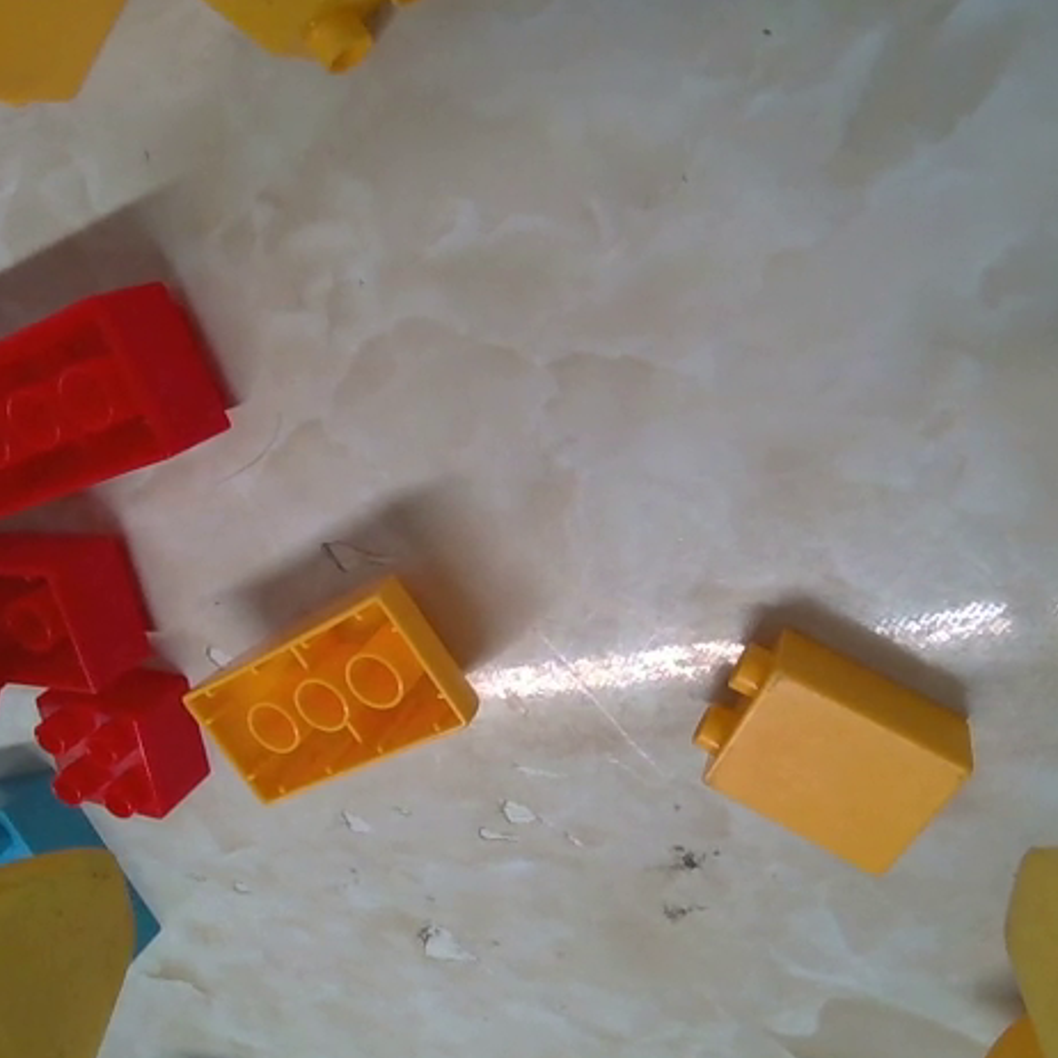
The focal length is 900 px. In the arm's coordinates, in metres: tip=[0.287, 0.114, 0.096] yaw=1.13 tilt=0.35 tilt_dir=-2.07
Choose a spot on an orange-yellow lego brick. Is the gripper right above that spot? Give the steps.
Orange-yellow lego brick: at (367, 685)
Going straight down, the gripper lands at: (725, 555)
Offset right in the picture ≈ -0.067 m
Offset up in the picture ≈ -0.029 m
Picture right, in the arm's axes = (cos(yaw), sin(yaw)) = (cos(1.13), sin(1.13)) = (0.427, 0.904)
Picture up, in the arm's axes = (-sin(yaw), cos(yaw)) = (-0.904, 0.427)
Move = offset right × picture right + offset up × picture up = -0.067 × (0.427, 0.904) + (-0.029) × (-0.904, 0.427) = (-0.002, -0.073) m
Goal = tip + move = (0.287, 0.114) + (-0.002, -0.073) = (0.285, 0.041) m
Length of the move = √((-0.002)² + (-0.073)²) = 0.073 m
Lined up (within 0.02 m)? 0.073 ≥ 0.02, so no
